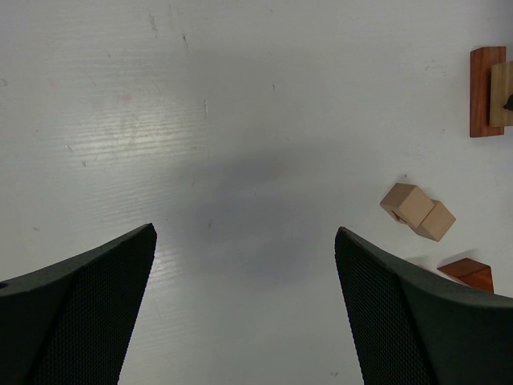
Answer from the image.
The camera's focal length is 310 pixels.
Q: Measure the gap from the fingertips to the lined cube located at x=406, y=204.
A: 207 mm.
